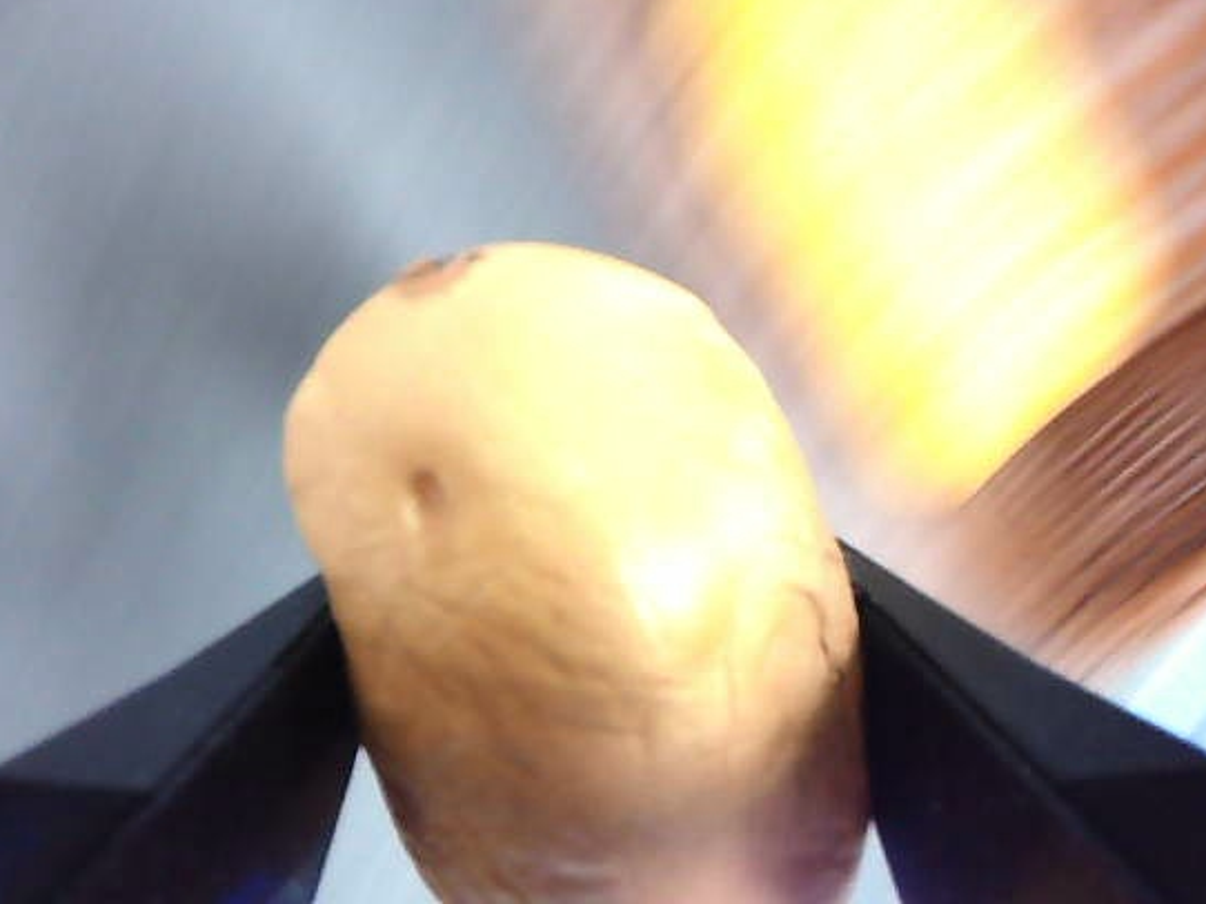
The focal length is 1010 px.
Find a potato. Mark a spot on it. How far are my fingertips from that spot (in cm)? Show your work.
Where the fingertips would meet: pixel (601, 575), depth ≈ 13.3 cm
Potato: pixel (564, 524), depth ≈ 9.8 cm
Forward = object depth - fingertip depth = 9.8 - 13.3 = -3.5 cm
Right of the fingertips ≈ -0.4 cm
Down from the fingertips ≈ -1.2 cm
Distance = sqrt(forward^2 + right^2 + down^2) = sqrt((-3.5)^2 + (-0.4)^2 + (-1.2)^2) = 3.7 cm
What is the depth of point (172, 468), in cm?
31.6
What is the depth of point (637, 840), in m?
0.108
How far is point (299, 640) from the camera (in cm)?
13.1
